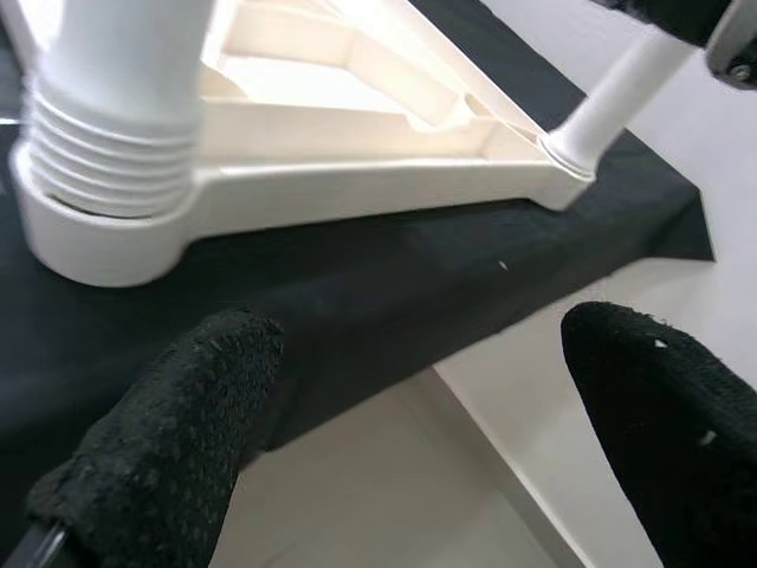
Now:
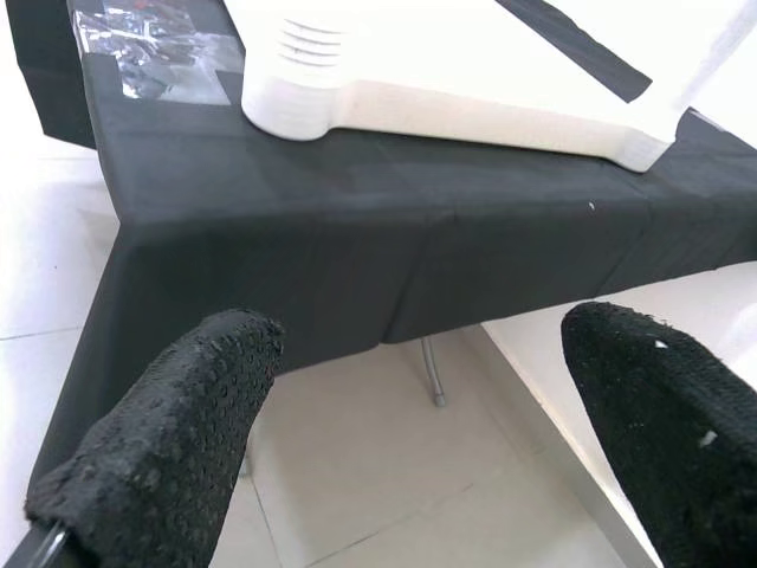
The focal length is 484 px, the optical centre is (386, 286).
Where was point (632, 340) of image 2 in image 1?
on the gripper
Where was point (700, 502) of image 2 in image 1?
on the gripper
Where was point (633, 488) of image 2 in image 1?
on the gripper
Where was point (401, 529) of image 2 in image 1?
[314, 536]
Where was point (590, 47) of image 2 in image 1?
[498, 25]
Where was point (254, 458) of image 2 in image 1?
hidden
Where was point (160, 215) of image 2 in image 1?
out of view
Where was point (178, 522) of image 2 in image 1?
on the gripper
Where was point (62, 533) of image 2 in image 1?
on the gripper
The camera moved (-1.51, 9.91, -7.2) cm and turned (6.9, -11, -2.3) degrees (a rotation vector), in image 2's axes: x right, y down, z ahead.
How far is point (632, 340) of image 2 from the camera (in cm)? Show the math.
Same point in image 1: it moves with the camera, so can't triangulate
Depth ≈ 8.1 cm
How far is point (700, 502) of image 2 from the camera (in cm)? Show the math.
Same point in image 1: it moves with the camera, so can't triangulate
Depth ≈ 6.3 cm
